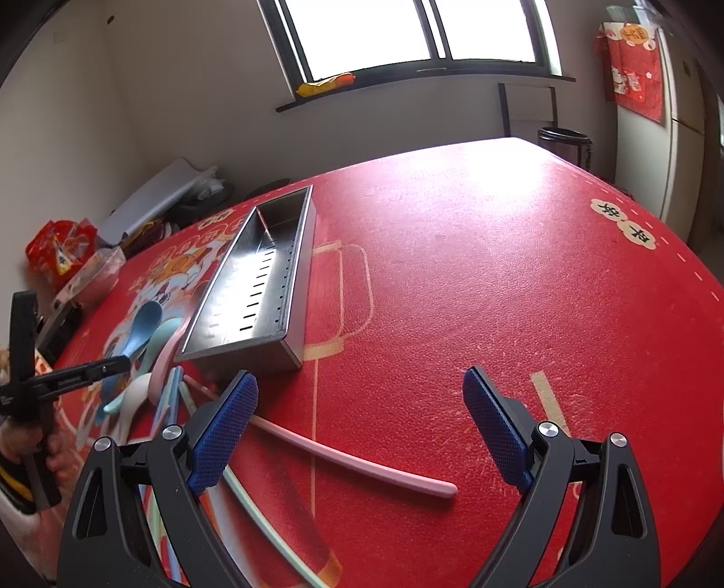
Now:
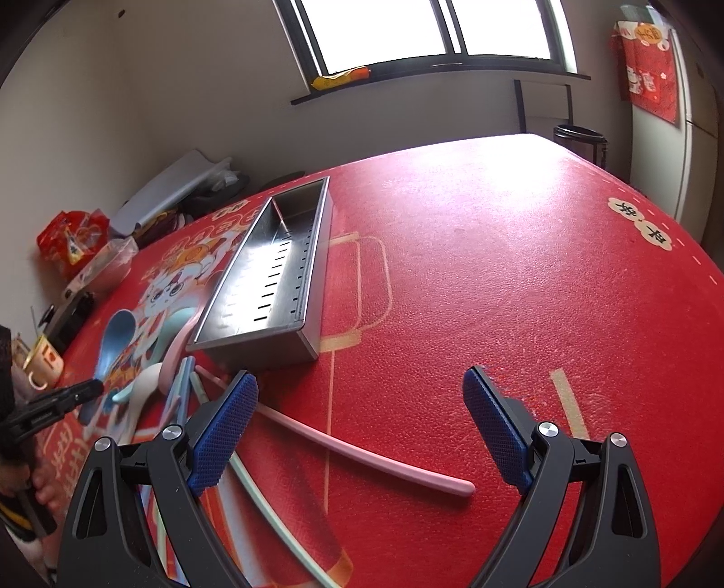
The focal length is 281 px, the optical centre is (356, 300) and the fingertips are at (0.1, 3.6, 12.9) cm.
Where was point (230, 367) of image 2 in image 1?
[217, 376]
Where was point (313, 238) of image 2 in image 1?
[296, 247]
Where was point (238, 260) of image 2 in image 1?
[223, 270]
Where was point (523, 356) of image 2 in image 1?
[503, 359]
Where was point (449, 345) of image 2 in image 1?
[429, 351]
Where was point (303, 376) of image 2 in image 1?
[288, 385]
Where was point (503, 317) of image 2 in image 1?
[483, 322]
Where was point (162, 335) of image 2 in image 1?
[150, 345]
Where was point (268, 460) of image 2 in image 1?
[256, 467]
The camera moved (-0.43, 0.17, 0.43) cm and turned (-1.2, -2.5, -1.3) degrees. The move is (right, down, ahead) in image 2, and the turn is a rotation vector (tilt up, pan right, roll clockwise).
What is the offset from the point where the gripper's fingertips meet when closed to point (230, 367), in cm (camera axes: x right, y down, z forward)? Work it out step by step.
Same point in image 1: (217, 376)
Lens distortion: too large to triangulate
Depth by eye ≈ 19.3 cm
Right of the camera ≈ -9.6 cm
Down from the camera ≈ 5.0 cm
Offset = (right, down, depth) − fingertips = (-9.6, 5.0, 19.3) − (0.1, 3.6, 12.9) = (-9.7, 1.4, 6.4) cm
Between the fingers? no
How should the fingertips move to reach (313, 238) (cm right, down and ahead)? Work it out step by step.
Same point in image 1: (296, 247)
Lens distortion: small
Corrected for the turn = (296, 247) rotated by (1.2, 2.5, 1.3) degrees = (310, 240)
Shift in x = 310 − 313 = -3 px, too small to triangulate
Depth by eye ≈ 23.4 cm
Right of the camera ≈ -3.7 cm
Down from the camera ≈ -5.4 cm
Offset = (right, down, depth) − fingertips = (-3.7, -5.4, 23.4) − (0.1, 3.6, 12.9) = (-3.8, -9.0, 10.5) cm
Between the fingers? no
